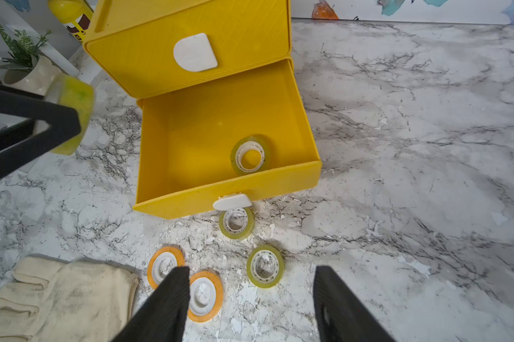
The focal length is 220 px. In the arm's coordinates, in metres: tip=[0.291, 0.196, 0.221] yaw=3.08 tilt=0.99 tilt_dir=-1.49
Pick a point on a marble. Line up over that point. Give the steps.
Marble: at (429, 214)
Spot straight below the gripper: (283, 287)
Offset right in the picture ≈ 0.186 m
Offset up in the picture ≈ 0.074 m
Picture right, in the arm's axes = (cos(yaw), sin(yaw)) = (cos(3.08), sin(3.08)) = (-0.998, 0.062)
Picture up, in the arm's axes = (-sin(yaw), cos(yaw)) = (-0.062, -0.998)
Move = offset right × picture right + offset up × picture up = 0.186 × (-0.998, 0.062) + 0.074 × (-0.062, -0.998) = (-0.190, -0.062) m
New position = tip + move = (0.291, 0.196) + (-0.190, -0.062) = (0.101, 0.134) m
Length of the move = √((-0.190)² + (-0.062)²) = 0.200 m
Already lined up (within 0.02 m)? 0.200 ≥ 0.02, so no
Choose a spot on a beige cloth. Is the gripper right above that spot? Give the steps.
Beige cloth: at (64, 310)
Spot straight below the gripper: (283, 287)
Offset right in the picture ≈ -0.314 m
Offset up in the picture ≈ -0.029 m
Picture right, in the arm's axes = (cos(yaw), sin(yaw)) = (cos(3.08), sin(3.08)) = (-0.998, 0.062)
Picture up, in the arm's axes = (-sin(yaw), cos(yaw)) = (-0.062, -0.998)
Move = offset right × picture right + offset up × picture up = -0.314 × (-0.998, 0.062) + (-0.029) × (-0.062, -0.998) = (0.315, 0.009) m
New position = tip + move = (0.291, 0.196) + (0.315, 0.009) = (0.606, 0.205) m
Length of the move = √(0.315² + 0.009²) = 0.315 m
Lined up (within 0.02 m)? 0.315 ≥ 0.02, so no
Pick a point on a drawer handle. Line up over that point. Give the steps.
Drawer handle: at (194, 55)
Spot straight below the gripper: (283, 287)
Offset right in the picture ≈ -0.055 m
Offset up in the picture ≈ 0.176 m
Picture right, in the arm's axes = (cos(yaw), sin(yaw)) = (cos(3.08), sin(3.08)) = (-0.998, 0.062)
Picture up, in the arm's axes = (-sin(yaw), cos(yaw)) = (-0.062, -0.998)
Move = offset right × picture right + offset up × picture up = -0.055 × (-0.998, 0.062) + 0.176 × (-0.062, -0.998) = (0.044, -0.179) m
New position = tip + move = (0.291, 0.196) + (0.044, -0.179) = (0.335, 0.017) m
Length of the move = √(0.044² + (-0.179)²) = 0.184 m
Already lined up (within 0.02 m)? 0.184 ≥ 0.02, so no
